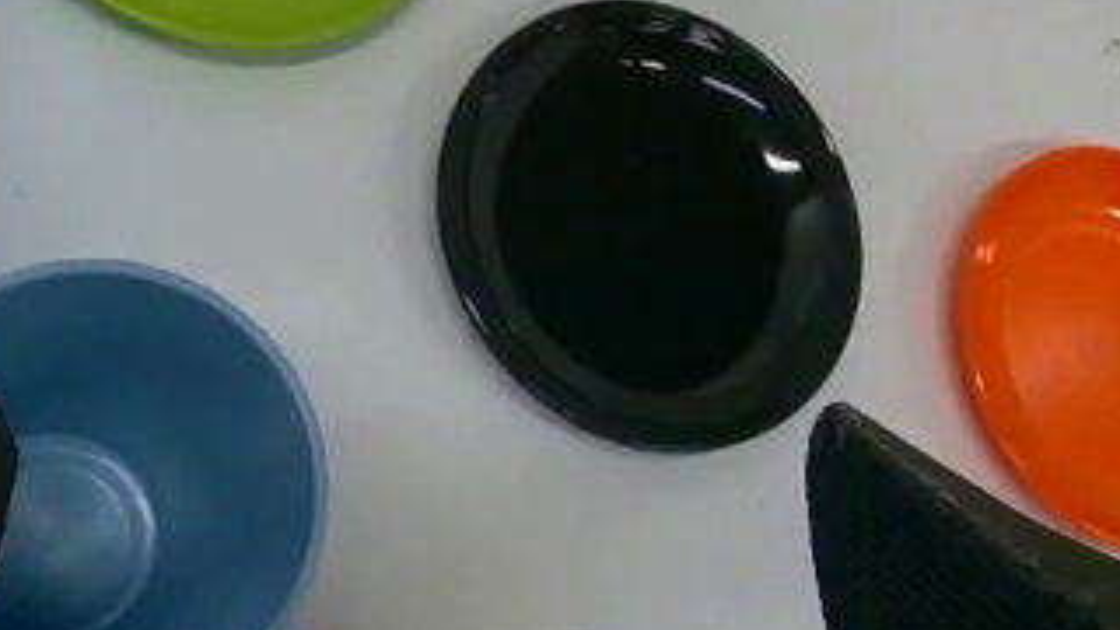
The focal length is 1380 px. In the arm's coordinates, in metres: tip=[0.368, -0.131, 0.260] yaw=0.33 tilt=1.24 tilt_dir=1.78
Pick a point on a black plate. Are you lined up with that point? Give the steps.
Black plate: at (645, 190)
Going straight down, the gripper lands at: (121, 614)
Gap right in the image: about 0.155 m
Gap up in the image: about 0.141 m
Image right, in the arm's axes = (cos(yaw), sin(yaw)) = (cos(0.33), sin(0.33)) = (0.946, 0.324)
Image up, in the arm's axes = (-sin(yaw), cos(yaw)) = (-0.324, 0.946)
Move = gap right * image right + gap up * image up = 0.155 * (0.946, 0.324) + 0.141 * (-0.324, 0.946) = (0.101, 0.184) m
Goal = tip + move = (0.368, -0.131) + (0.101, 0.184) = (0.469, 0.053) m
Distance to move = sqrt(0.101^2 + 0.184^2) = 0.210 m
Lined up (within 0.02 m)? 0.210 >= 0.02, so no
